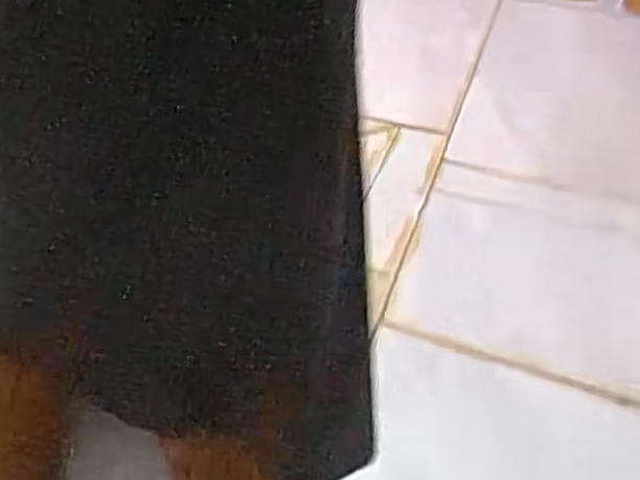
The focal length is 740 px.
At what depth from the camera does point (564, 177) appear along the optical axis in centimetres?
154.4

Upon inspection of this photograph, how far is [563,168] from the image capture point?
5.110 feet

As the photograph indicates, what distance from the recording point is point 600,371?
1204 mm

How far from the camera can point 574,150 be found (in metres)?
1.564

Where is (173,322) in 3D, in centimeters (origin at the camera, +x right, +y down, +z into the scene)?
(-9.9, 5.4, 48.6)

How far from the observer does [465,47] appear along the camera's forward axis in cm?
172.3

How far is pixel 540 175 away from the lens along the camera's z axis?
157.5 cm

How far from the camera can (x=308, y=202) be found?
0.415 meters

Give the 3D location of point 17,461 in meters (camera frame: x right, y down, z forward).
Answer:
(-0.253, 0.184, 0.594)

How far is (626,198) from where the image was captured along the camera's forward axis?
1422 mm

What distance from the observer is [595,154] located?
1529 millimetres
